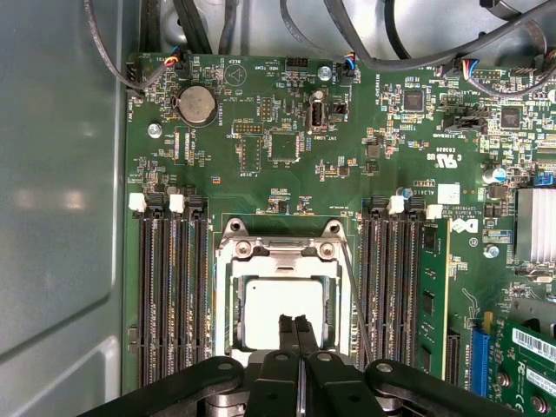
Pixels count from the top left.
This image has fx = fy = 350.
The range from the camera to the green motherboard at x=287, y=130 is 19.6 cm.
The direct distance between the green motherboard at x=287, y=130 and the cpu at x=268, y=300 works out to 9.6 cm.
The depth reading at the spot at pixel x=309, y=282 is 18.9 cm.
